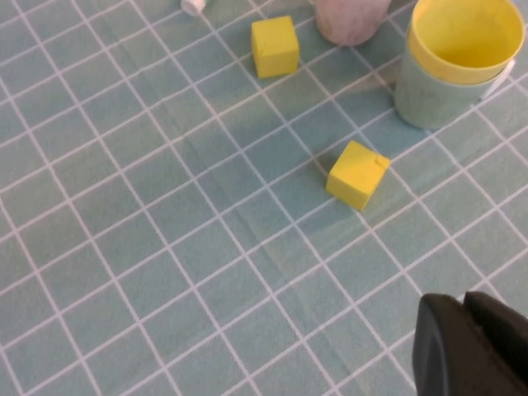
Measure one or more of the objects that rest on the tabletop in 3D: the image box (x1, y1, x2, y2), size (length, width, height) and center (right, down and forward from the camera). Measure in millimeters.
yellow cube: [326, 141, 390, 210], [38, 35, 35], [73, -15, 399] mm
light green cup: [394, 46, 515, 130], [79, 33, 77], [141, -78, 400] mm
yellow cube: [252, 16, 299, 78], [38, 36, 37], [8, -129, 444] mm

